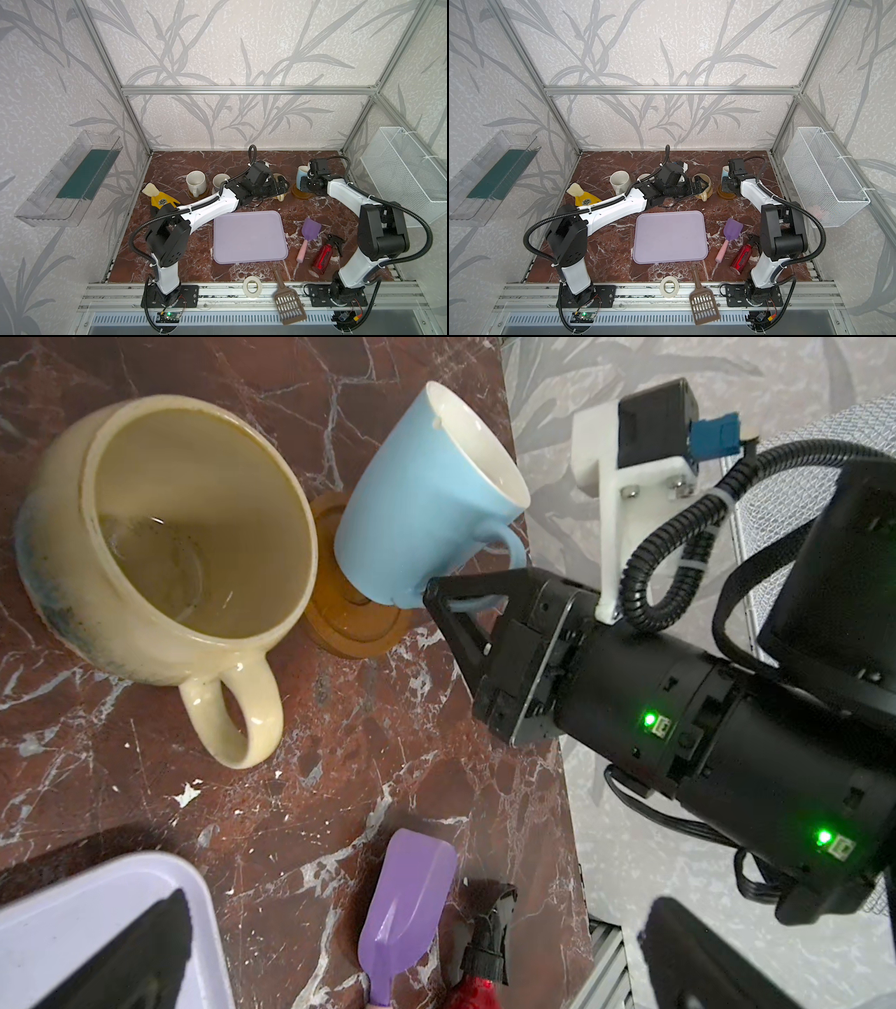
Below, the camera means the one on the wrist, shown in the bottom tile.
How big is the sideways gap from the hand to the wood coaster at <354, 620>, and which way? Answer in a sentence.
Lining my fingers up with the wood coaster at <354, 620> takes a sideways move of 38 mm to the left.
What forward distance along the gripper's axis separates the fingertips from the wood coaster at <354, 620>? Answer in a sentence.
To be level with the wood coaster at <354, 620>, the gripper must still advance 237 mm.
